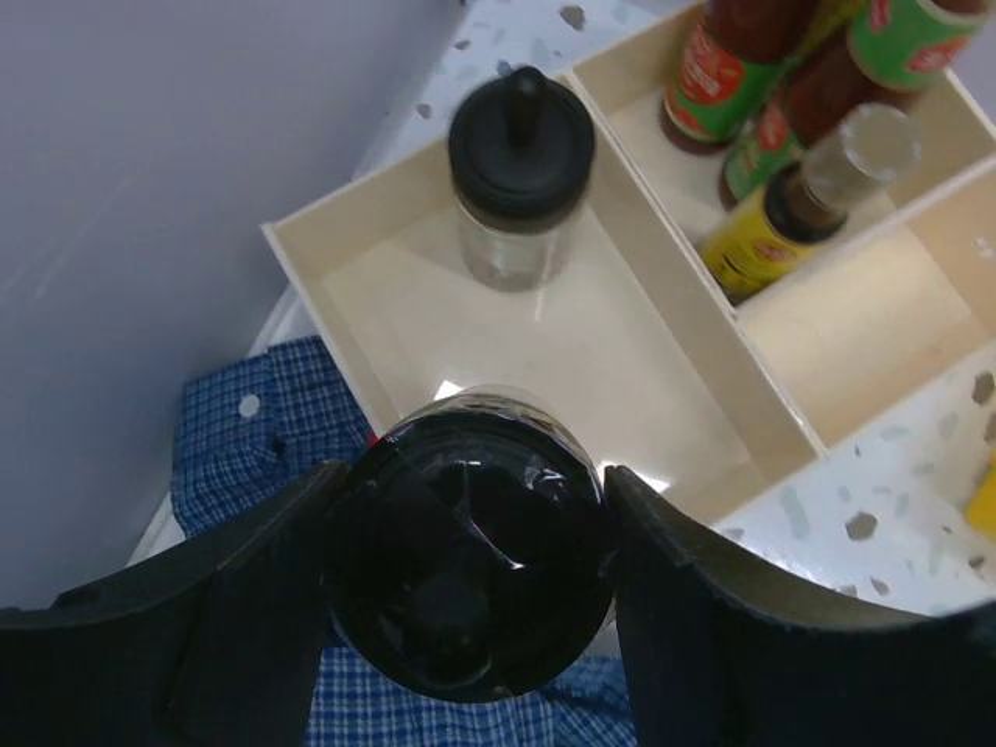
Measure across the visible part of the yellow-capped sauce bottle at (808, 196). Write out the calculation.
Actual size ≈ 3.2 cm
Opposite edges: (785, 168), (837, 230)
Size in the image = sqrt((837 - 785)^2 + (230 - 168)^2) = 81 px
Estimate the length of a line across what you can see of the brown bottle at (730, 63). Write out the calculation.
Actual size ≈ 4.6 cm
Opposite edges: (688, 42), (770, 84)
Size in the image = sqrt((770 - 688)^2 + (84 - 42)^2) = 92 px
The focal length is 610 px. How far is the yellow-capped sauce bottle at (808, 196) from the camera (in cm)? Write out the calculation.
Depth = focal length * actual size / size in the image = 610 * 3.2 / 81 = 24.1 cm
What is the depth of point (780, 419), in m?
0.284
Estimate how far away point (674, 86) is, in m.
0.335
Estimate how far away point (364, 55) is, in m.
0.351
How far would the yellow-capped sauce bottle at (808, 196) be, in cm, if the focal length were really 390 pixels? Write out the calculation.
Depth = focal length * actual size / size in the image = 390 * 3.2 / 81 = 15.4 cm
